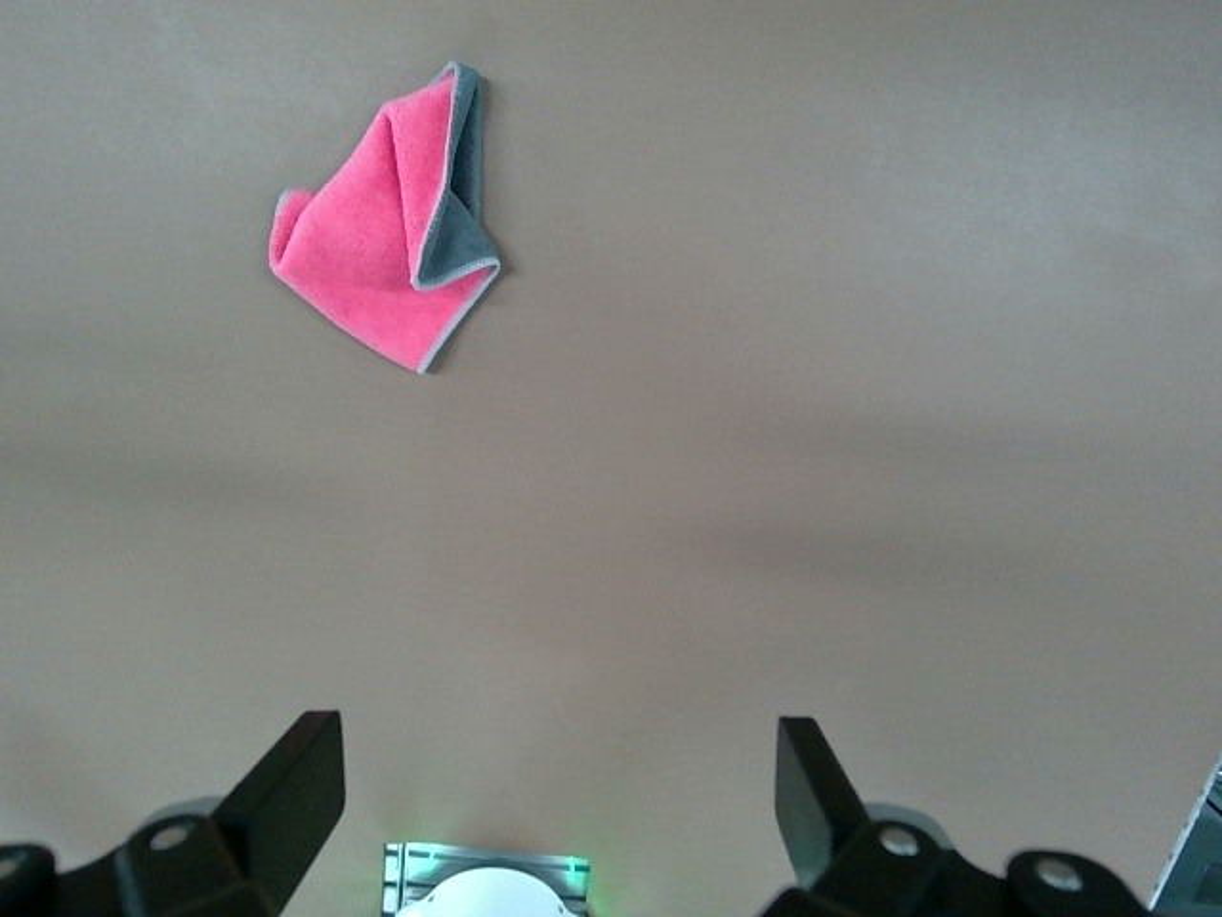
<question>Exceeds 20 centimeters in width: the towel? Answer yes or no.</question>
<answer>no</answer>
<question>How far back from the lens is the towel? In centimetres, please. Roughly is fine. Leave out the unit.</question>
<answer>51</answer>
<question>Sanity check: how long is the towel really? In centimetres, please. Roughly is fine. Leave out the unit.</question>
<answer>18</answer>
